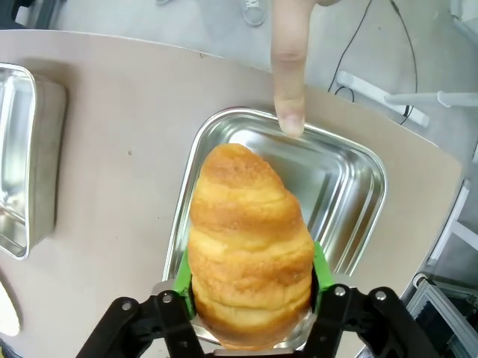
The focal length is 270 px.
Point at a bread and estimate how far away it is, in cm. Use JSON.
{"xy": [251, 245], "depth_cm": 10.0}
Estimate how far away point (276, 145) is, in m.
0.21
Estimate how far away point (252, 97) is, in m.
0.20
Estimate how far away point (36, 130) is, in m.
0.17
